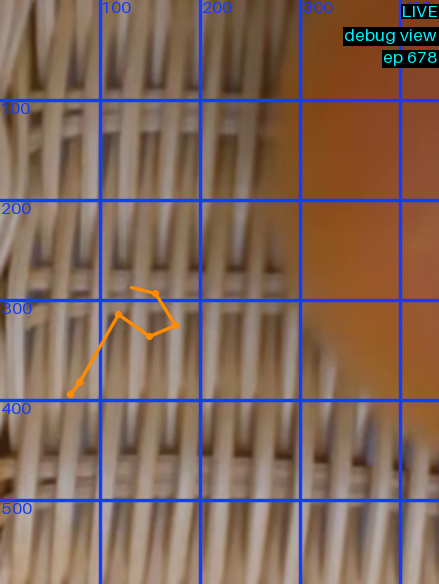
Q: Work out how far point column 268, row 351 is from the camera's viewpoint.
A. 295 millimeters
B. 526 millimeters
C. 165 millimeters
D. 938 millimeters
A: C
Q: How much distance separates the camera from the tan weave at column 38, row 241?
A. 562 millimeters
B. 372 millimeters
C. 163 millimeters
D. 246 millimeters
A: C
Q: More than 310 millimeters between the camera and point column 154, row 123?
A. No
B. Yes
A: A
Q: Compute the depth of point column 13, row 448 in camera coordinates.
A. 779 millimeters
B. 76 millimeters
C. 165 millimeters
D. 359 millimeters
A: C
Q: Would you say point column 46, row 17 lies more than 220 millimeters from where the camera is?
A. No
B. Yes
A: A
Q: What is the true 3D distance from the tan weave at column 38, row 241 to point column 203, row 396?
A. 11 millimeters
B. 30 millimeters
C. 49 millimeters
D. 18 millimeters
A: B
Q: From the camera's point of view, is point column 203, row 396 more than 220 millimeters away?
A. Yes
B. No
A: B
